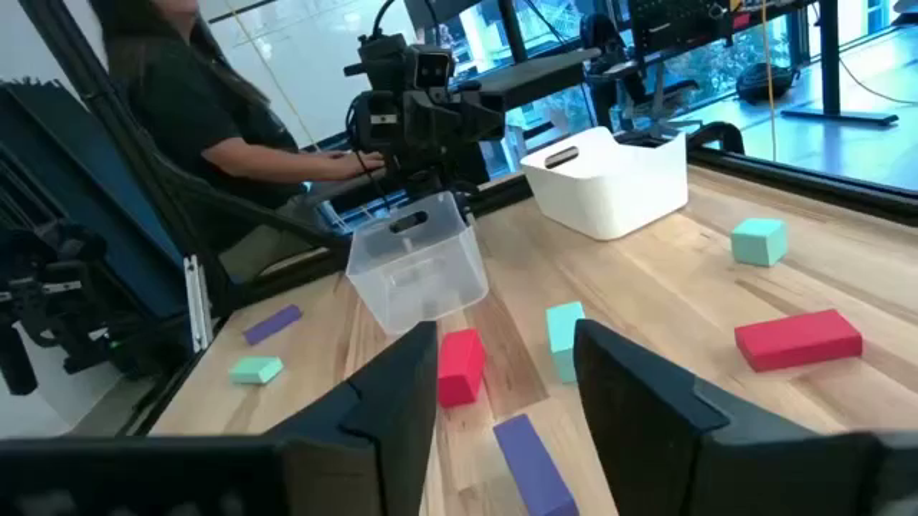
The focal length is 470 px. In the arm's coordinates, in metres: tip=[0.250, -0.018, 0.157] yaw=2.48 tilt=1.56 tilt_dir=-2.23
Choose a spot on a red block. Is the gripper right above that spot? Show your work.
Red block: pixel (811, 337)
Where the gripper would land: below the image
Error right in the image ≈ 0.161 m
Error up in the image ≈ 0.156 m
Image right, in the arm's axes = (cos(yaw), sin(yaw)) = (cos(2.48), sin(2.48)) = (-0.789, 0.614)
Image up, in the arm's axes = (-sin(yaw), cos(yaw)) = (-0.614, -0.789)
Move = error right · image right + error up · image up = 0.161 · (-0.789, 0.614) + 0.156 · (-0.614, -0.789) = (-0.223, -0.024) m
Goal = tip + move = (0.250, -0.018) + (-0.223, -0.024) = (0.027, -0.042) m
Distance to move = √((-0.223)² + (-0.024)²) = 0.224 m
Lined up (within 0.02 m)? 0.224 ≥ 0.02, so no
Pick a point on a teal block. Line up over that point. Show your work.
Teal block: pixel (760, 235)
Where the gripper would land: below the image
Error right in the image ≈ 0.195 m
Error up in the image ≈ 0.265 m
Image right, in the arm's axes = (cos(yaw), sin(yaw)) = (cos(2.48), sin(2.48)) = (-0.789, 0.614)
Image up, in the arm's axes = (-sin(yaw), cos(yaw)) = (-0.614, -0.789)
Move = error right · image right + error up · image up = 0.195 · (-0.789, 0.614) + 0.265 · (-0.614, -0.789) = (-0.317, -0.089) m
Goal = tip + move = (0.250, -0.018) + (-0.317, -0.089) = (-0.067, -0.107) m
Distance to move = √((-0.317)² + (-0.089)²) = 0.329 m
Lined up to begin with (within 0.02 m)? 0.329 ≥ 0.02, so no
